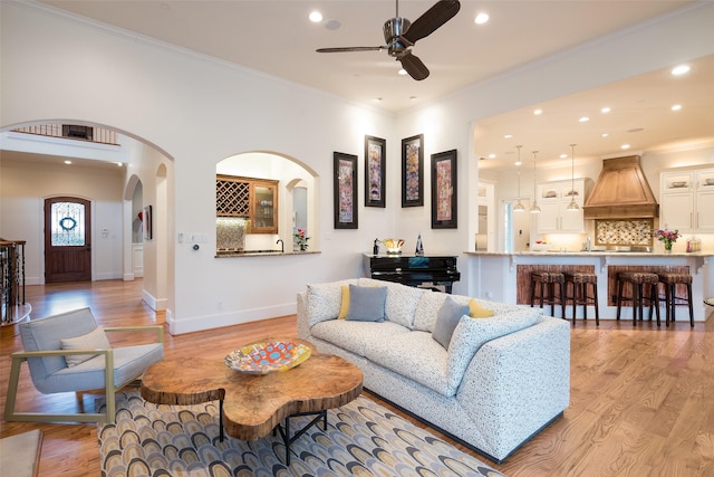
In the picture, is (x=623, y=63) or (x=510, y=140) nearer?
(x=623, y=63)

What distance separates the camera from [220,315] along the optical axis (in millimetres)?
4996

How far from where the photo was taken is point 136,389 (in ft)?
9.88

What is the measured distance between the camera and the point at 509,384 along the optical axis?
2088 millimetres

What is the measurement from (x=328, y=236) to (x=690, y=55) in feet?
16.4

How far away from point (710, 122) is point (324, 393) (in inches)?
311

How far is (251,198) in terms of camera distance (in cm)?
775

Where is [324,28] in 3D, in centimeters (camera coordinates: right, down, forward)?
(-38, -242, 408)

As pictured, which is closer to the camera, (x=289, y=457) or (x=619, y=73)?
(x=289, y=457)

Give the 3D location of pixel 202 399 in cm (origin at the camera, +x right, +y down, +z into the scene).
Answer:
(-89, 93, 204)

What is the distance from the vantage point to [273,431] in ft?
7.82

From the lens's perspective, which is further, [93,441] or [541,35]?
[541,35]

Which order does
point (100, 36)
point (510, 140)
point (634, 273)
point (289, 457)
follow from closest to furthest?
point (289, 457), point (100, 36), point (634, 273), point (510, 140)

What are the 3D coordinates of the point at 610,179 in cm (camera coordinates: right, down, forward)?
(594, -138, 827)

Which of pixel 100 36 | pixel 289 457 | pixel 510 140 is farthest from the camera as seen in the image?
pixel 510 140

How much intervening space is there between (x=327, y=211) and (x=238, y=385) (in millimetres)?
4191

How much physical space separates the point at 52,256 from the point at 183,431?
32.8 feet

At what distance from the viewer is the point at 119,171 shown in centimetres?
1034

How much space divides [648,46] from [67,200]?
41.5 ft

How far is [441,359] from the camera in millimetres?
2492

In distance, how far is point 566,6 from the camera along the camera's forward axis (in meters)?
3.62

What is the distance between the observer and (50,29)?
3.78 meters

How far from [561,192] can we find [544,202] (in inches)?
18.2
